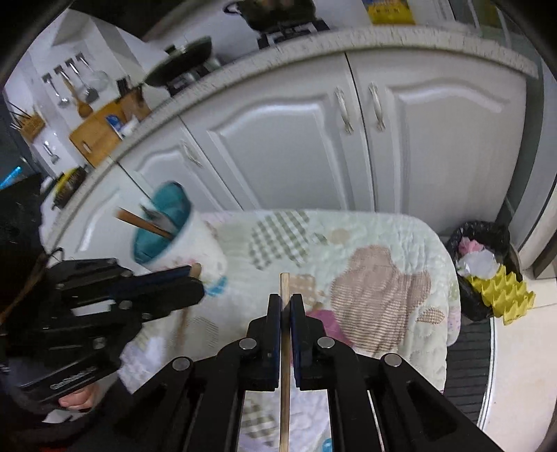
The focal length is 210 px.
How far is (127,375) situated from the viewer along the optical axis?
10.65 inches

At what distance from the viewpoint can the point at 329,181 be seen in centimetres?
54.7

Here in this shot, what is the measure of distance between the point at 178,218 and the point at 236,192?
15.57 inches

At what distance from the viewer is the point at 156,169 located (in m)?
0.657

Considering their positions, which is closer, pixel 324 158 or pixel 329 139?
pixel 329 139

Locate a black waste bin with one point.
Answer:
(480, 257)

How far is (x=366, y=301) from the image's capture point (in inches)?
8.73

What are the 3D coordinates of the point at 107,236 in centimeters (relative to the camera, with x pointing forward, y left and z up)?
(64.9, 68.8, 4.3)

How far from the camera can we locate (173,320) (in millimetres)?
312

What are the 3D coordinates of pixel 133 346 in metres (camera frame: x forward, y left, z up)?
(0.308, 0.283, -0.191)

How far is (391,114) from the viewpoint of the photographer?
0.337 m

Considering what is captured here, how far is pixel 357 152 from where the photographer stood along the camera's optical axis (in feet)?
1.462

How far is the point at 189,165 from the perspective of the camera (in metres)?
0.613

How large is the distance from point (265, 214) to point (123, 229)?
71.8cm

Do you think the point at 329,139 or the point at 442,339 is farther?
the point at 329,139

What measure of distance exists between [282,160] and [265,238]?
0.285 m

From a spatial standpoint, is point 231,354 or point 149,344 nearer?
point 231,354

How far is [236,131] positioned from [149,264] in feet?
1.313
